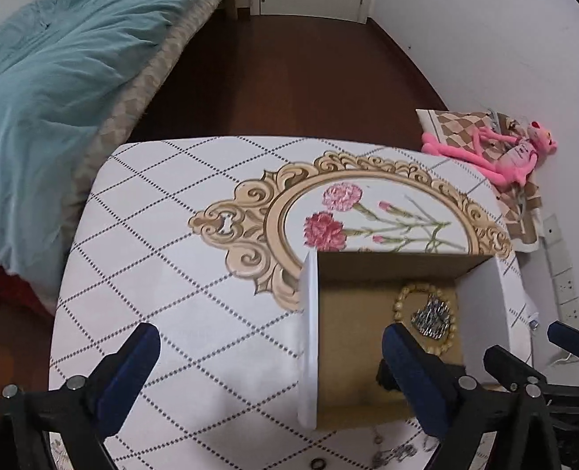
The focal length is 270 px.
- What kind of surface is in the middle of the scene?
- It is a white surface with a diamond pattern and a floral design inside an ornate brown border.
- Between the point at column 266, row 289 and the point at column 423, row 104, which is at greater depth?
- the point at column 423, row 104
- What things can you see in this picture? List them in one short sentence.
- I can see an open box holding a beaded loop and other small items, some jewelry, a pink toy, blue bedding and dark gripper parts.
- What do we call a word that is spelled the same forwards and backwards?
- It is called a palindrome.
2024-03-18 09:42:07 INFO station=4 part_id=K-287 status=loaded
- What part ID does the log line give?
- The part ID is K-287.
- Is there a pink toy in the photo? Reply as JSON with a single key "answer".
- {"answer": "yes"}
